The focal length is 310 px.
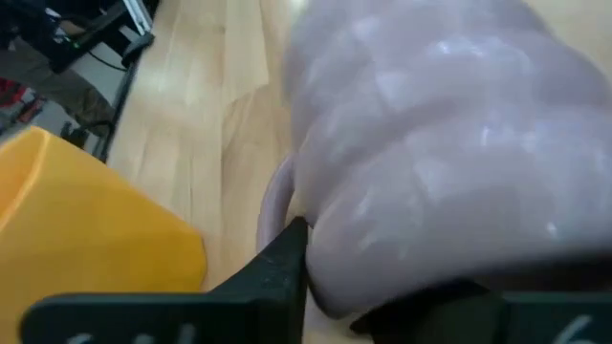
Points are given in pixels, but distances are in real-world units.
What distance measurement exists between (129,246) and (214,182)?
86 millimetres

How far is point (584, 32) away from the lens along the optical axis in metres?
0.151

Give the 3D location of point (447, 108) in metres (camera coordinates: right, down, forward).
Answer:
(0.032, -0.015, 0.070)

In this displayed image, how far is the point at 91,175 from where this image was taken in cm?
13.3

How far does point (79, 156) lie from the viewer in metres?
0.135

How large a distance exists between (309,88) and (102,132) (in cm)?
33.9

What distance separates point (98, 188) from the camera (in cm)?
13.3

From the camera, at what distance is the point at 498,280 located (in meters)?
0.063

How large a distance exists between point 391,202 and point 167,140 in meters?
0.261

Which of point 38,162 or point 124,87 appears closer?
point 38,162

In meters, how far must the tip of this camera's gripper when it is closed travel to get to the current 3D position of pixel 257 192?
0.094

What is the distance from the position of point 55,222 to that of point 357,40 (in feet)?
0.397

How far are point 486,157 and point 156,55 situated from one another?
1.493 ft

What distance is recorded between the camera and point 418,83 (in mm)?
75

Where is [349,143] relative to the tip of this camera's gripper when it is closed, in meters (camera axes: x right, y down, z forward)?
(0.001, -0.026, -0.031)

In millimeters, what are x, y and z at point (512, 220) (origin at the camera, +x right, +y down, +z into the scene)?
(38, 8, 56)

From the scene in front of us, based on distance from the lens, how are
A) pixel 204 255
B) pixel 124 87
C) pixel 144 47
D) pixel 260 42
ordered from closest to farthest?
pixel 204 255 < pixel 260 42 < pixel 124 87 < pixel 144 47

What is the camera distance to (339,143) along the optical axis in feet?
0.262

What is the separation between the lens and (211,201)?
209 mm

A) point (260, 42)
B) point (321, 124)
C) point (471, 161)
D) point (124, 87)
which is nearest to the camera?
point (471, 161)

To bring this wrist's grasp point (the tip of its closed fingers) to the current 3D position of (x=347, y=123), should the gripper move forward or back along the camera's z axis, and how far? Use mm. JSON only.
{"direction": "back", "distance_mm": 30}

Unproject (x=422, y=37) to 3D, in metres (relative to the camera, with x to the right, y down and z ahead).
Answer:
(0.031, -0.036, 0.082)

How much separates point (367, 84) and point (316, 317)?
4.05 inches

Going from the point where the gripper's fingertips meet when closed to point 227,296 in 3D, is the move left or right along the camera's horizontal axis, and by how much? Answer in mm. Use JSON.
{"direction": "left", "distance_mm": 19}

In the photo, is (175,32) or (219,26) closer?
(219,26)

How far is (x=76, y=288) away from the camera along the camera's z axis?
4.70 inches

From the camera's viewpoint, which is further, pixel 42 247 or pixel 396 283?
pixel 42 247
